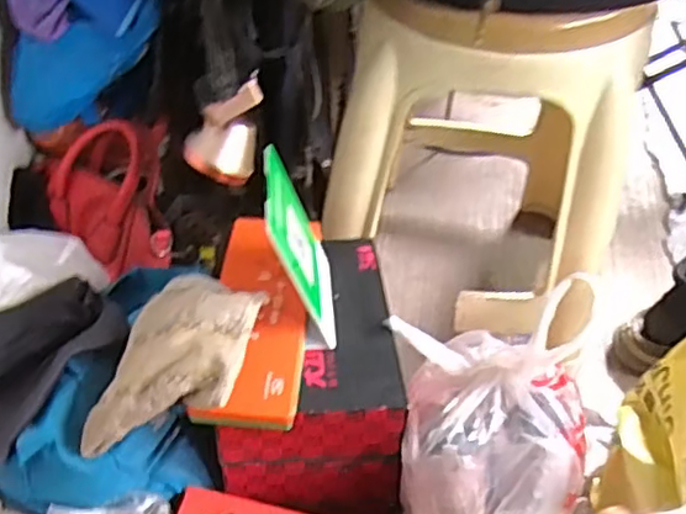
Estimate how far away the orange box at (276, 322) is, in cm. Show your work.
Edge pixels: (263, 219), (219, 425)
Actual size: about 19.6 cm
Apparent size = sqrt((263 - 219)^2 + (425 - 219)^2) = 211 px
Focal length: about 740 px
Depth = focal length * actual size / apparent size = 740 * 19.6 / 211 = 68.7 cm
